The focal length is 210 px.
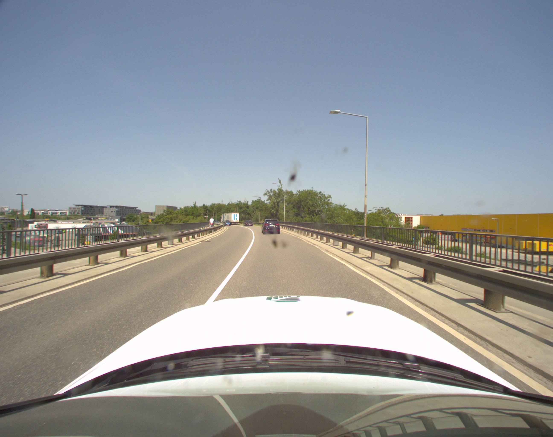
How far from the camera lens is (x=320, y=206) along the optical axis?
4363 centimetres

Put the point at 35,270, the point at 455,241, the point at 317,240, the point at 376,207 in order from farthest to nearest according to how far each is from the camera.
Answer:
1. the point at 376,207
2. the point at 317,240
3. the point at 455,241
4. the point at 35,270

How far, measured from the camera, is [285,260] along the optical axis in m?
7.56

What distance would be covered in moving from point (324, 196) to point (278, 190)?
11103 millimetres

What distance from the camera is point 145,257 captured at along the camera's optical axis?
8231mm

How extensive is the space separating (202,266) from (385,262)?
588 cm

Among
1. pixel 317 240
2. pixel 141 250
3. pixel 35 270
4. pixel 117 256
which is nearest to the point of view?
pixel 35 270

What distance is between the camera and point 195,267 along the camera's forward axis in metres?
6.69

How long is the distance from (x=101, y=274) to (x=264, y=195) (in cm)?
4845

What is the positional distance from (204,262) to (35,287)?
3938 mm

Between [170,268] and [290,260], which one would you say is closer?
[170,268]

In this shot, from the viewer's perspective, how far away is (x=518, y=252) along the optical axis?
523cm

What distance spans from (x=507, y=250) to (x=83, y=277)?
11.2 metres

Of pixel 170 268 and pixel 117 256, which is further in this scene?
pixel 117 256

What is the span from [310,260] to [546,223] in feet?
360

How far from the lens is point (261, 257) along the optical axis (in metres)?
8.35

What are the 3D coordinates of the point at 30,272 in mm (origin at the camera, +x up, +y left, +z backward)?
(-1463, 6708, -5561)

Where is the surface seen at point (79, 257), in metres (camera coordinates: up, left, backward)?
(-1.10, 5.62, -5.78)

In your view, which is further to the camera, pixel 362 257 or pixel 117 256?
pixel 117 256

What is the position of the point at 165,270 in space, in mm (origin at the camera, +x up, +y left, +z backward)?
(-1608, 3502, -6306)

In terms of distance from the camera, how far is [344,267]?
638 centimetres

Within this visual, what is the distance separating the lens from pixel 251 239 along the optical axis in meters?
16.2

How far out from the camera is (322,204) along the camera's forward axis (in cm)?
4274
